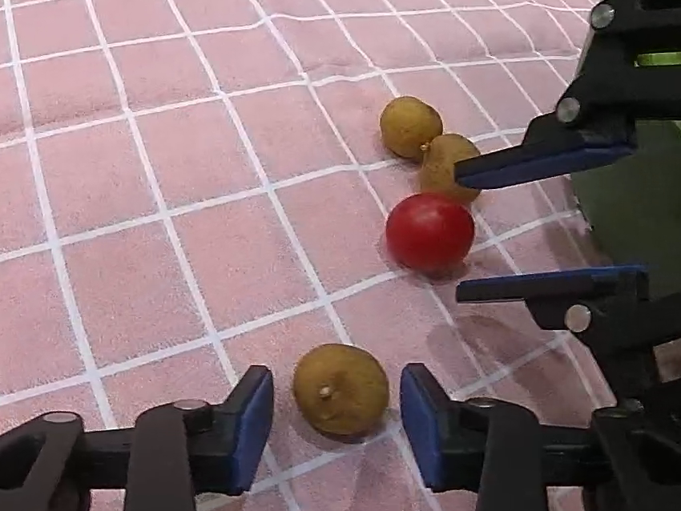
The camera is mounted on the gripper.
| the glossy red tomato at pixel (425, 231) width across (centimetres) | 3.0 |
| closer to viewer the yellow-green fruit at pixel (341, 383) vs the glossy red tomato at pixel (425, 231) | yellow-green fruit |
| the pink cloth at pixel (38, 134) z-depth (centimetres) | 19.7 |
